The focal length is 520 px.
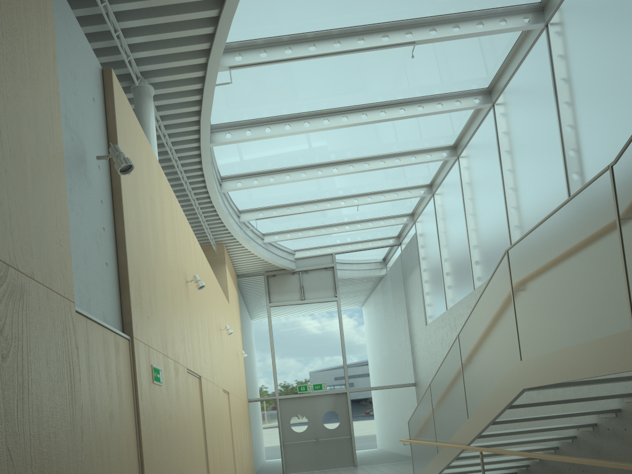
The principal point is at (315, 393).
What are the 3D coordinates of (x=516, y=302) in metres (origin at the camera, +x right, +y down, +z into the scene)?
(1.76, -0.81, 4.60)

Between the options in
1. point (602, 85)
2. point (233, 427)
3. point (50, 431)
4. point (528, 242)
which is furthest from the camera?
point (233, 427)

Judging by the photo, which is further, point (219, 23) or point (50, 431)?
point (219, 23)

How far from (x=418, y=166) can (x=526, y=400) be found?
5459 mm

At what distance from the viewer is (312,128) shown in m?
8.03

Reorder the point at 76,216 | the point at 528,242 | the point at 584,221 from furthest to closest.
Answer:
the point at 528,242 > the point at 584,221 > the point at 76,216

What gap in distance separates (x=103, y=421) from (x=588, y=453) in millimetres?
5730

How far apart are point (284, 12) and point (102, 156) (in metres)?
3.79

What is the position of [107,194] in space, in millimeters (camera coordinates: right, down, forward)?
(-1506, -1441, 3780)

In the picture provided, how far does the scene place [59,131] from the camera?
281 cm

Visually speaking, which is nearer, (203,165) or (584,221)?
(584,221)

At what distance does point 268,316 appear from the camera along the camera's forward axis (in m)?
14.7

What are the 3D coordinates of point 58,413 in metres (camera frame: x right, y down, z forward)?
(-1.21, 0.09, 2.46)

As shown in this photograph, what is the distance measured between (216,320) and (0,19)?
6.69 m

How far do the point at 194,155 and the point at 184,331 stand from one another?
135 inches

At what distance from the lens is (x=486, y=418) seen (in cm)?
551

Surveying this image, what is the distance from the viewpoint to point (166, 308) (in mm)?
5079

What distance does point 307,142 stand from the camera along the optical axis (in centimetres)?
886

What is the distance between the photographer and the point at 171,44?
5428 mm

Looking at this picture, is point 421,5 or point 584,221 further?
point 421,5

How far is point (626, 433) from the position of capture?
570 centimetres

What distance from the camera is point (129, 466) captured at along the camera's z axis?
140 inches

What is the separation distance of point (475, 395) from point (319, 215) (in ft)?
26.2
